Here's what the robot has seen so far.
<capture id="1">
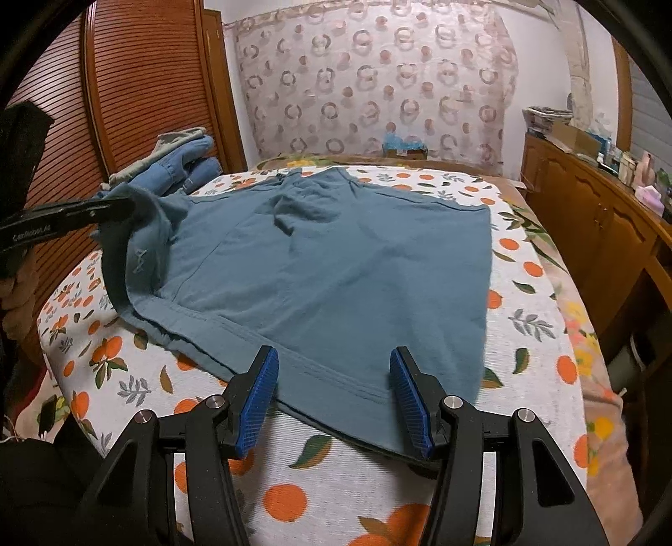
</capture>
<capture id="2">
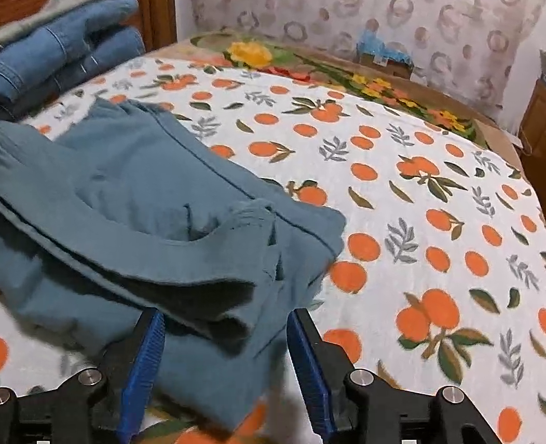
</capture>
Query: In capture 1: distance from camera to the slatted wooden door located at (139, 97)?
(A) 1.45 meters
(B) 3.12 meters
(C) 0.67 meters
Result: C
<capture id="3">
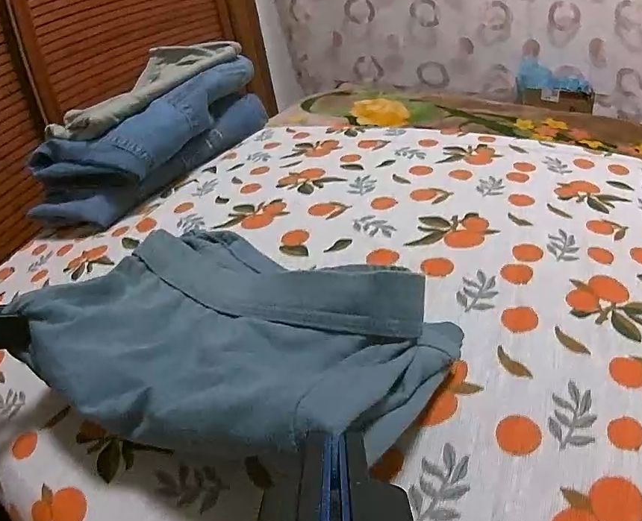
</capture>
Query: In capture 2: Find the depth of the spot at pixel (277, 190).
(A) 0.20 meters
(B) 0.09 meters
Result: A
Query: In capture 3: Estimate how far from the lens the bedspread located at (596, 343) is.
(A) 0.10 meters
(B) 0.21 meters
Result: B
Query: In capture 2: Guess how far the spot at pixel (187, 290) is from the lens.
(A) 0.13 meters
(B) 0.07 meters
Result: A
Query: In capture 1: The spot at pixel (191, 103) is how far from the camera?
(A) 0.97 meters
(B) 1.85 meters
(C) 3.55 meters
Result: A
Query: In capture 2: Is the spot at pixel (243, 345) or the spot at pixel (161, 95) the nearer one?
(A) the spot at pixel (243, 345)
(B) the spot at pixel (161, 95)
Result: A
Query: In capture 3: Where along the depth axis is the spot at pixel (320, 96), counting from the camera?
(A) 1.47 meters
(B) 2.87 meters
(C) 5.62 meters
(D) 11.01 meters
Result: A
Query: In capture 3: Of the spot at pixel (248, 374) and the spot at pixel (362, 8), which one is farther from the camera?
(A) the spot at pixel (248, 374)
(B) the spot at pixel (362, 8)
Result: B
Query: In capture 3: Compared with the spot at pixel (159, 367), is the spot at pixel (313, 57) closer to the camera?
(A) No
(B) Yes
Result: A
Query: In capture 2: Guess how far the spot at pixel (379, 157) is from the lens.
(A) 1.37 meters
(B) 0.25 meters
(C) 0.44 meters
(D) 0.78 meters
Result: B
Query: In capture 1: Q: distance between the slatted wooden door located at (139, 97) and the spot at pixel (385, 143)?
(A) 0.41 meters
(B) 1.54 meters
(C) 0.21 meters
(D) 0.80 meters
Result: B
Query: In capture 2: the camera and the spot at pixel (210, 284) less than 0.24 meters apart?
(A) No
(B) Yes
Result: B
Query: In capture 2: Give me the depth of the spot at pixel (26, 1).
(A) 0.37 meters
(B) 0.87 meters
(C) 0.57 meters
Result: C
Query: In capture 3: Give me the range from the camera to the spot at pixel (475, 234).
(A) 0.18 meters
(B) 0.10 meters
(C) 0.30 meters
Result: C
